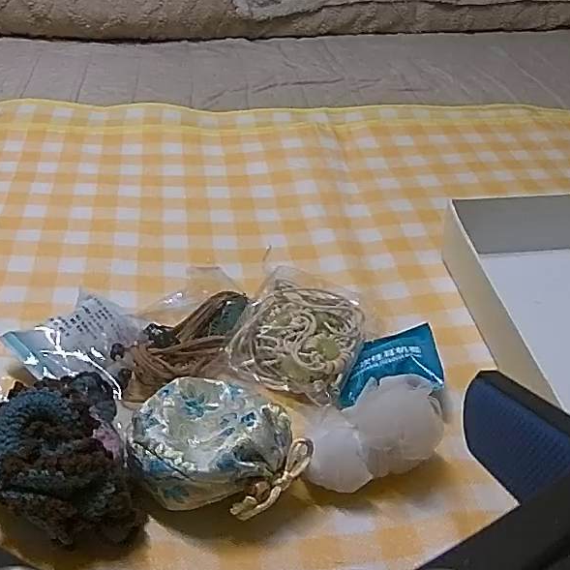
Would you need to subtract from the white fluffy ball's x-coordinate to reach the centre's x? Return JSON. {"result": "yes"}
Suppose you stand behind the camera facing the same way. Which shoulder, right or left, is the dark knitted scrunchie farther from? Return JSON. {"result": "right"}
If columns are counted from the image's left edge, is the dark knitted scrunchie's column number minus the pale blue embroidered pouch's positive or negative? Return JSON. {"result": "negative"}
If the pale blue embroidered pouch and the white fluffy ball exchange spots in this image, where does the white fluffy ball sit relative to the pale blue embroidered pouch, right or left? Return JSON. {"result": "left"}
